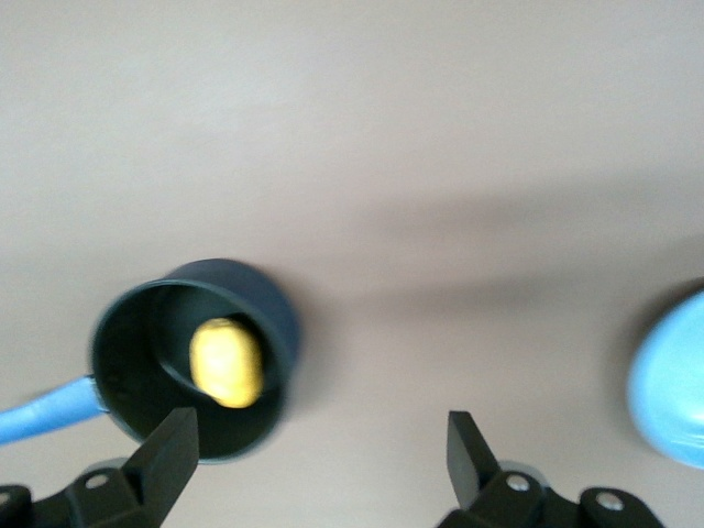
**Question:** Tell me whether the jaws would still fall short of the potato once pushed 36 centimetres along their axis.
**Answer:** no

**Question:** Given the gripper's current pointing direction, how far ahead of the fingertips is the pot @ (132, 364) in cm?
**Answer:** around 22.8 centimetres

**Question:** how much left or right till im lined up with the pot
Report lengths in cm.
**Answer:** 19.5 centimetres to the left

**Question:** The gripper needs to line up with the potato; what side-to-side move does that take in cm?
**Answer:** 10.1 centimetres to the left

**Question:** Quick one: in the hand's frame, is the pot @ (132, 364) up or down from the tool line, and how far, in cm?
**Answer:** 5.9 centimetres down

